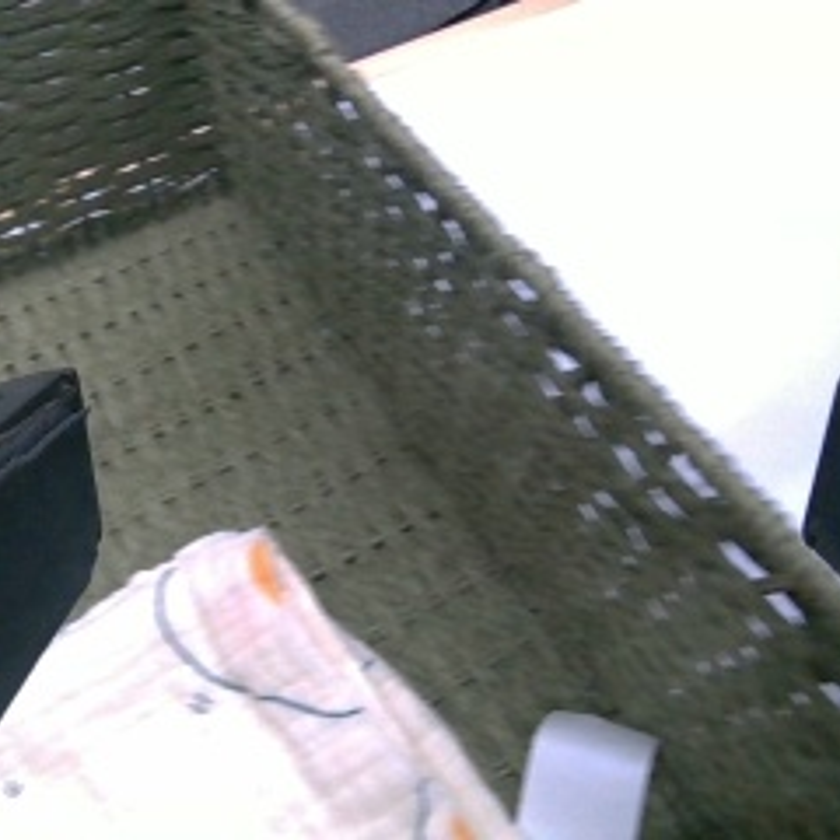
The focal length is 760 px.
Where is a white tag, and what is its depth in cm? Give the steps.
Pixel: (579, 778)
Edges: (525, 769), (645, 793)
Apparent size = √((645 - 525)² + (793 - 769)²) = 122 px
Actual size ≈ 3.1 cm
Distance from the camera = focal length · actual size / apparent size = 760 · 3.1 / 122 = 19.3 cm
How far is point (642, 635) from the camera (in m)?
0.181
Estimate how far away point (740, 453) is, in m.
0.268
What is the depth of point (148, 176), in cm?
31.7
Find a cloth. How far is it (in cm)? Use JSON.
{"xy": [201, 719], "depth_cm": 19.7}
